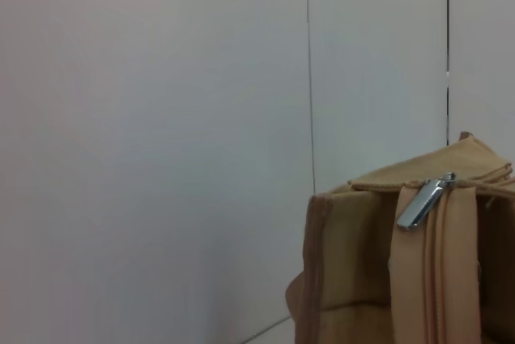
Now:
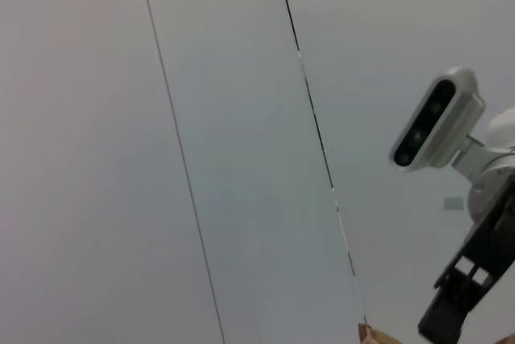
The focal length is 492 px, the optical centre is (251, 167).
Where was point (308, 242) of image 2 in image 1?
[408, 94]
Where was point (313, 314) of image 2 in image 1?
[396, 161]
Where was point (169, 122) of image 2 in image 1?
out of view
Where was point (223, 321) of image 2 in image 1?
[313, 136]
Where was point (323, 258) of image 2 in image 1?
[418, 113]
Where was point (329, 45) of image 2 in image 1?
out of view
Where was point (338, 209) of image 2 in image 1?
[445, 71]
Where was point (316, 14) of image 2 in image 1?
out of view
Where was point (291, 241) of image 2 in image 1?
[391, 86]
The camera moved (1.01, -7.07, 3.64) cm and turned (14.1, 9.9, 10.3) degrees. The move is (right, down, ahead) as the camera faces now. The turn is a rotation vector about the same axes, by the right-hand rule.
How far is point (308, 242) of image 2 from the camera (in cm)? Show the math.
Match in image 1: (408, 94)
Lens distortion: small
Corrected for the turn = (408, 94) rotated by (-14.1, -9.9, -10.3) degrees = (313, 198)
Shift in y = 198 − 242 = -44 px
Pixels from centre = 198 − 167 = 31 px
Depth = (focal length × move down − pixels from centre × move ahead) / shift = (492 × (-7.07) − 31 × 3.64) / (-44) = (-3478.44 − 112.84) / (-44) = -3591.28 / (-44) = 81.6 cm
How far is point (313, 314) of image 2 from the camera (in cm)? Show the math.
Match in image 1: (396, 161)
Lens distortion: small
Corrected for the turn = (396, 161) rotated by (-14.1, -9.9, -10.3) degrees = (317, 264)
Shift in y = 264 − 314 = -50 px
Pixels from centre = 264 − 167 = 97 px
Depth = (focal length × move down − pixels from centre × move ahead) / shift = (492 × (-7.07) − 97 × 3.64) / (-50) = (-3478.44 − 353.08) / (-50) = -3831.52 / (-50) = 76.6 cm
